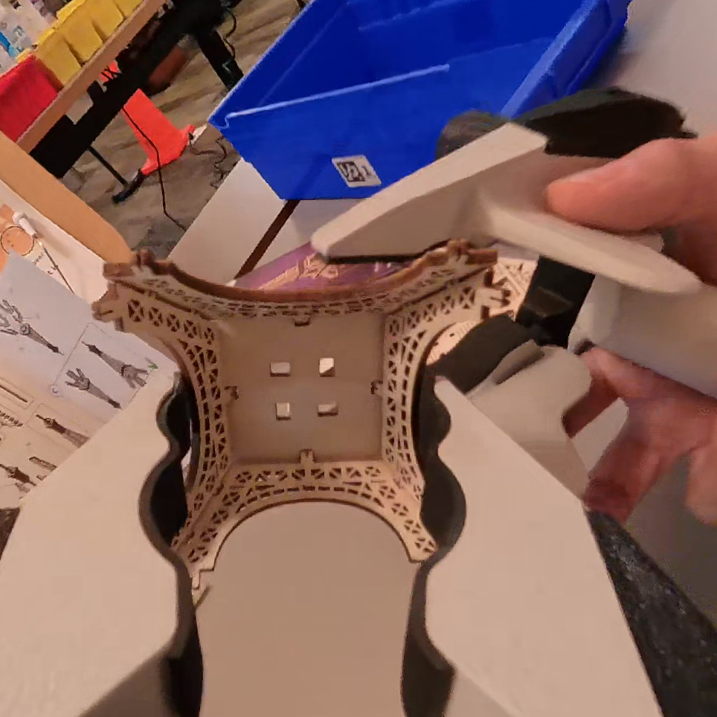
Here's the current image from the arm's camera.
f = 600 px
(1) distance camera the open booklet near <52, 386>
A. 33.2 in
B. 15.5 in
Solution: B.
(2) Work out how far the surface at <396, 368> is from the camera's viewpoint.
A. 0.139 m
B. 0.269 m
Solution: A.
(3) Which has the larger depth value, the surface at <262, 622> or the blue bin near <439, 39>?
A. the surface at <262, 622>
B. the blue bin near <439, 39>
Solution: B.
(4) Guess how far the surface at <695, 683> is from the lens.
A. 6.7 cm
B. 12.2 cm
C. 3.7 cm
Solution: A.
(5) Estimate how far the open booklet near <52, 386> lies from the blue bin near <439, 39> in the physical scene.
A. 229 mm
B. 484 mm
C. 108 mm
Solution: B.
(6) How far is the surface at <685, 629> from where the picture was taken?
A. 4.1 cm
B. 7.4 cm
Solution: B.
